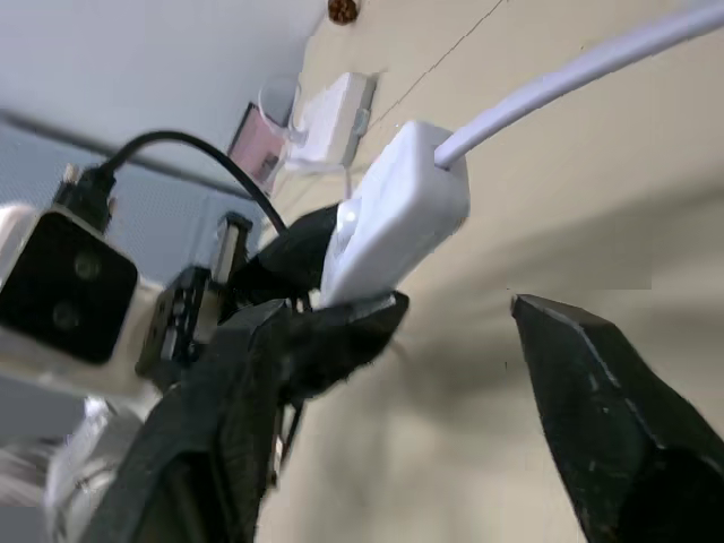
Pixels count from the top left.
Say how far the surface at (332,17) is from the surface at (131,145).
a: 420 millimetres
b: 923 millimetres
a
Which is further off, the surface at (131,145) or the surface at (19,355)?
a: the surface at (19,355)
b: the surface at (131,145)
b
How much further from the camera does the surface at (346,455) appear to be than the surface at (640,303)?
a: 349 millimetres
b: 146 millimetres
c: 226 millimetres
b
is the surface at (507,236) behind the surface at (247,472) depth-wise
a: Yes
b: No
a
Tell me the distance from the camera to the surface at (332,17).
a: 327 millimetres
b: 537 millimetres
b
